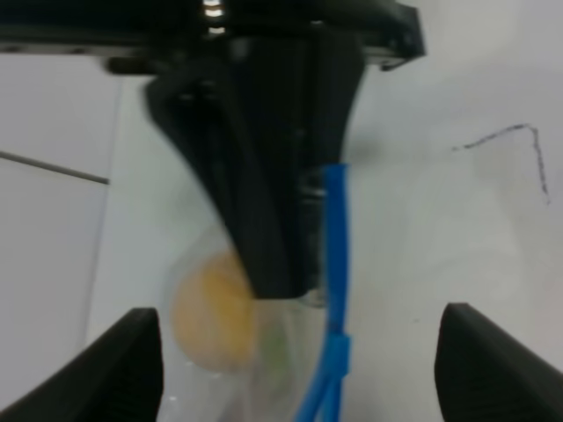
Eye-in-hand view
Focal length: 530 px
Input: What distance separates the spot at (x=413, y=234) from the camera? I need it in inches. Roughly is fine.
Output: It's about 10 inches away.
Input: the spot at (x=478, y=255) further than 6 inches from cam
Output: yes
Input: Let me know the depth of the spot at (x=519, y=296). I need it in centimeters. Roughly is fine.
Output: Roughly 21 centimeters.
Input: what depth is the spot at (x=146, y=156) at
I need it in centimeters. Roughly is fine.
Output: Roughly 54 centimeters from the viewpoint.
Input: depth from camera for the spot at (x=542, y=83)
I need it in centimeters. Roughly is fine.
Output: I'd say 23 centimeters.
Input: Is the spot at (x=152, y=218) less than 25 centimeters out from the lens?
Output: no
